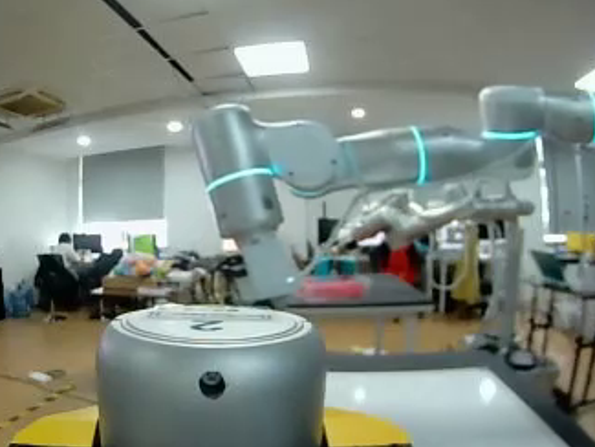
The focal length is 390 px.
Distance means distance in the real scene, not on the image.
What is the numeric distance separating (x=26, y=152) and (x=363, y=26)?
4.771 meters

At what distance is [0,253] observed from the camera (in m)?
4.054

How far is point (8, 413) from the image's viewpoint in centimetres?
162.4

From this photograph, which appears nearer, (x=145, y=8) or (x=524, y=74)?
(x=145, y=8)

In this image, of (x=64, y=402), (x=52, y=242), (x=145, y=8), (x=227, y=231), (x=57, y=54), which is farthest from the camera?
(x=52, y=242)

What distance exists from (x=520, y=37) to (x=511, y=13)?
41.3cm

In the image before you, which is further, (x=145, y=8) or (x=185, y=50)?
(x=185, y=50)

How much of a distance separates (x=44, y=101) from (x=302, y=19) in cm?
281.1

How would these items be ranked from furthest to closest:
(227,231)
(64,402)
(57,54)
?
1. (57,54)
2. (64,402)
3. (227,231)

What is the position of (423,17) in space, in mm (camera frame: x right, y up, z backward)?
(1049, 1577, -2606)

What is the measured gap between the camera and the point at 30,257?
14.866ft

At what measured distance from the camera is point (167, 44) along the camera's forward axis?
2.823 m

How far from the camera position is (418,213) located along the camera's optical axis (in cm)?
180.1

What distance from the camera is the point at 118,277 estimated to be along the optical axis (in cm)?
215.6

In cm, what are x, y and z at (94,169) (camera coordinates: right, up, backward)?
(-291.9, 82.9, -506.0)

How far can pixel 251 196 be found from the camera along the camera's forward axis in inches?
20.67

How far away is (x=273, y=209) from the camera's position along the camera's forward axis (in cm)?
53.9

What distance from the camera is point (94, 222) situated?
5.017 metres

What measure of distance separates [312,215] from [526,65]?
3233 mm

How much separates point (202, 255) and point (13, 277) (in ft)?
8.881

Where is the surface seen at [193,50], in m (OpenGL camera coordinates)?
(-0.827, 1.491, -2.990)

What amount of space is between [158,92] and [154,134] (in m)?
1.139

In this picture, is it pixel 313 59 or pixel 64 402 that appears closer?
pixel 64 402
